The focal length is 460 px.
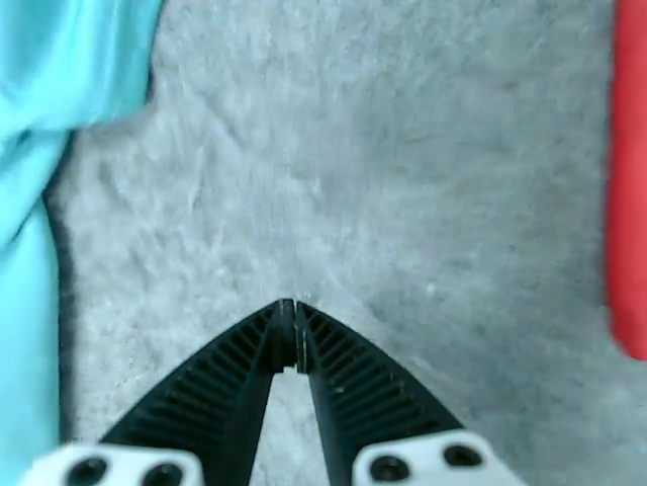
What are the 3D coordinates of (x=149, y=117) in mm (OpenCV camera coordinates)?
(-59, -43, 166)

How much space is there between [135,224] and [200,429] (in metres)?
0.108

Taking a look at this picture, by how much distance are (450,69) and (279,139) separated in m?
0.066

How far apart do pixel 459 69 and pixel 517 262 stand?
7.5cm

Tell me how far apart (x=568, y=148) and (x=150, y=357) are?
17.8 cm

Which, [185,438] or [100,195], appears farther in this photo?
[100,195]

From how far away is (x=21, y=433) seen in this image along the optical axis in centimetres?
18.7

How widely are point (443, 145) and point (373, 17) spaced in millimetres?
51

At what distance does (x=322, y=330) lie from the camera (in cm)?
11.4

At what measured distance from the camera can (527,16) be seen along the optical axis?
16.2 centimetres

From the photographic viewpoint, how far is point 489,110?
0.549 ft

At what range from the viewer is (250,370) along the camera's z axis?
3.93 inches

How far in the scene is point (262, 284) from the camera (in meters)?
0.177

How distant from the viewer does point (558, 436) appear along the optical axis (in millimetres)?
191

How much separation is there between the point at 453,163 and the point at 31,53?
5.91 inches

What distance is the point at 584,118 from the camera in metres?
0.168

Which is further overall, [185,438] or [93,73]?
[93,73]

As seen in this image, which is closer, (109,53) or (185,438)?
(185,438)

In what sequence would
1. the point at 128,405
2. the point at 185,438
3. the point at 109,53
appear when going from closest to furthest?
the point at 185,438, the point at 109,53, the point at 128,405

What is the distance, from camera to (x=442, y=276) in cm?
17.7

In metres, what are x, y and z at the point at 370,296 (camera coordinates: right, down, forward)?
(0.023, 0.023, 0.178)

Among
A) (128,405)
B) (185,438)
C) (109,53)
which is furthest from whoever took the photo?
(128,405)

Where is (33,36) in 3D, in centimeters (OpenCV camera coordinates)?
(-9.1, -6.6, 15.1)
